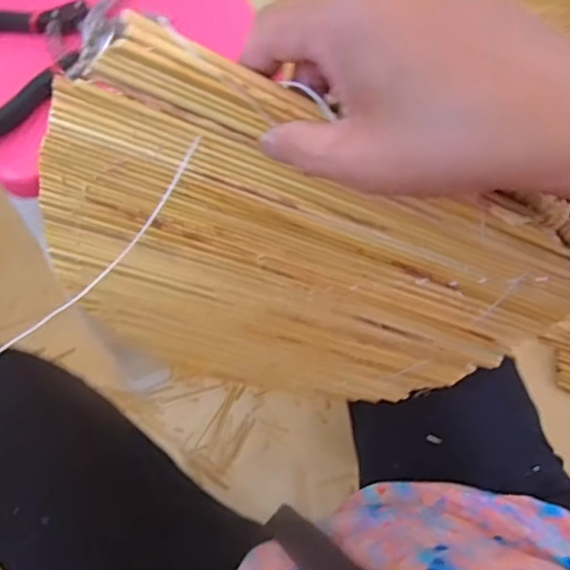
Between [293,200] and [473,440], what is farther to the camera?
[473,440]

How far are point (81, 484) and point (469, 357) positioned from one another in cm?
30.8

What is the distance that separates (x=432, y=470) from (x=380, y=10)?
358mm

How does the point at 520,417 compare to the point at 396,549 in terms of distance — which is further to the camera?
the point at 520,417

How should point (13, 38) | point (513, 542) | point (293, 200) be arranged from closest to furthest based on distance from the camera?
point (293, 200)
point (513, 542)
point (13, 38)

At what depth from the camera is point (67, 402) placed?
45.9 centimetres

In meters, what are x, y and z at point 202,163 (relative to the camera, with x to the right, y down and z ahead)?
(-0.038, -0.054, 0.275)

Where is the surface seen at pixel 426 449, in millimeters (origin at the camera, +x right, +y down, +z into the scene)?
(111, 130, 453)

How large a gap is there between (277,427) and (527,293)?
0.557m

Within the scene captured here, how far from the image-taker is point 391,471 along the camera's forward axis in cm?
47.6

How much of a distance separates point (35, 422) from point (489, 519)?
0.342 meters

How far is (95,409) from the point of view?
47.1 cm

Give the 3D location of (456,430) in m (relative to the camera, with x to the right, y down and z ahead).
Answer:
(0.131, 0.112, 0.443)

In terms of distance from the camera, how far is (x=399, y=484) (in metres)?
0.458

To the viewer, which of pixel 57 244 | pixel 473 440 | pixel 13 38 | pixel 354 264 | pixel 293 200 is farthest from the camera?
pixel 13 38

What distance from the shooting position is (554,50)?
7.42 inches

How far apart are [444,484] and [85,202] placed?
32.2 centimetres

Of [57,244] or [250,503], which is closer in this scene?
[57,244]

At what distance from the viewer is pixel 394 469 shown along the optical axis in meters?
0.473

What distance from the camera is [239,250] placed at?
12.83 inches

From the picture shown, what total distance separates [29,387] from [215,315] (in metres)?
0.168

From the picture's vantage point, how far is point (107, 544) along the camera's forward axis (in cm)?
44.4

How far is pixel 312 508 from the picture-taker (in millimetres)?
795
